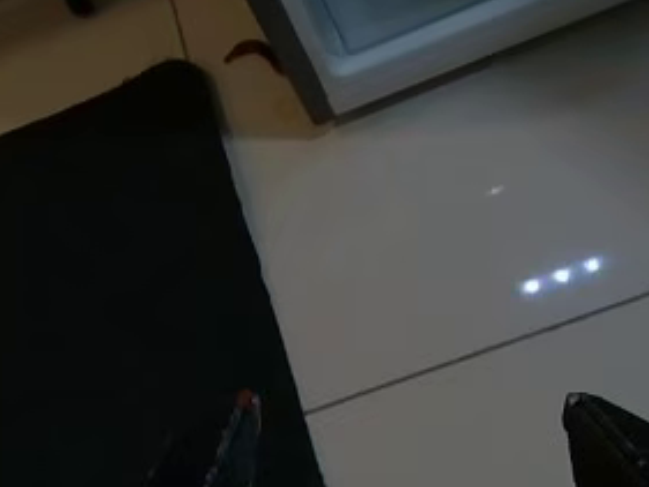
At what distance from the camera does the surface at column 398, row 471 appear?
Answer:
58.9 cm
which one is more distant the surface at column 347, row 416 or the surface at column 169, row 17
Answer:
The surface at column 169, row 17
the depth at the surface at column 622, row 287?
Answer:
60.2 cm
